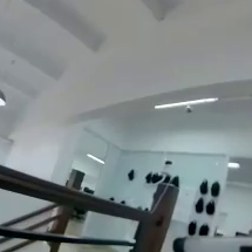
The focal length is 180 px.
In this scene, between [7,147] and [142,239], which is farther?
[7,147]

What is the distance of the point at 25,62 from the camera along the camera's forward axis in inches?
176.86

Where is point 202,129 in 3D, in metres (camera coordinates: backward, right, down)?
(-4.331, 1.821, 0.034)

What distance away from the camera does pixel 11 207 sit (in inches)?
71.89

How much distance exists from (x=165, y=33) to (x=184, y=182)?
314.2 cm

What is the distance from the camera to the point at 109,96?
291.4cm

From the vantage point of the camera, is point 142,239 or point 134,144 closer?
point 142,239

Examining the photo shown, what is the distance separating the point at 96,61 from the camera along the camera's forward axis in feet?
12.62

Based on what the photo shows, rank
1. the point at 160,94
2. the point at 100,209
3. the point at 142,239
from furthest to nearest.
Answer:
the point at 160,94
the point at 142,239
the point at 100,209

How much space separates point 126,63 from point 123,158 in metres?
3.20

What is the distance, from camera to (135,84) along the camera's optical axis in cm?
261.9

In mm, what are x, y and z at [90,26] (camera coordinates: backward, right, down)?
(-3731, -656, -2166)

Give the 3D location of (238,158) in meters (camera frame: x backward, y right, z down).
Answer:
(-3.868, 2.582, 0.612)

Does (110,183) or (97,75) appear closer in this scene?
(97,75)

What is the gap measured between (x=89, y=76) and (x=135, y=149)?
250.0 cm

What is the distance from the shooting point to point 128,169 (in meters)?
5.25

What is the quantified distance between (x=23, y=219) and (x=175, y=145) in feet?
12.58

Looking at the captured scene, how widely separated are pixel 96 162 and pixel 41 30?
3.76m

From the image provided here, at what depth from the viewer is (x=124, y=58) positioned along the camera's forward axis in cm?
316.5

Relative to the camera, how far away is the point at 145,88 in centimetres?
244.5

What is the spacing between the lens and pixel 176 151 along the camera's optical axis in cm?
453.6

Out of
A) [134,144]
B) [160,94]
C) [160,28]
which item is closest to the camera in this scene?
[160,94]

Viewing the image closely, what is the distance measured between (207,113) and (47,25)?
13.514 feet
